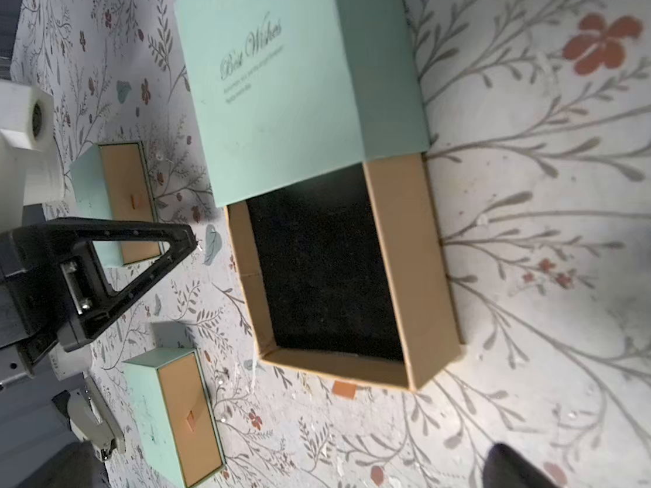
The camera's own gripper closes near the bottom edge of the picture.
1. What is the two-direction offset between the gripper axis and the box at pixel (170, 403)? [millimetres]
94 left, 147 down
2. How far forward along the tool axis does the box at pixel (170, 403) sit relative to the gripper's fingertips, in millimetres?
153
